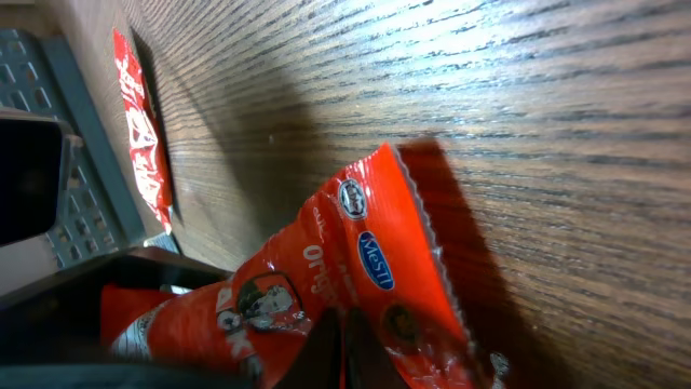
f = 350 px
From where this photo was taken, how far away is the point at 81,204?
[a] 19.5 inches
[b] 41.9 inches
[a]

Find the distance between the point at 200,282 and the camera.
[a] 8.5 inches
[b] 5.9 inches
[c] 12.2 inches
[b]

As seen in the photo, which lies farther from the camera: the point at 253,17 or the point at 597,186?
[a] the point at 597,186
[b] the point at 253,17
[b]

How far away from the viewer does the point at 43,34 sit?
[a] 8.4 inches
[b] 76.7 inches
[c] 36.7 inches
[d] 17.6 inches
[d]

